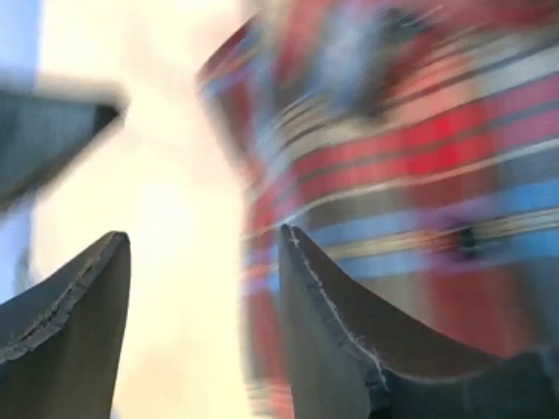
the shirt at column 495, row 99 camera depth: 176 mm
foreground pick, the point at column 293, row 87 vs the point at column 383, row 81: the point at column 383, row 81
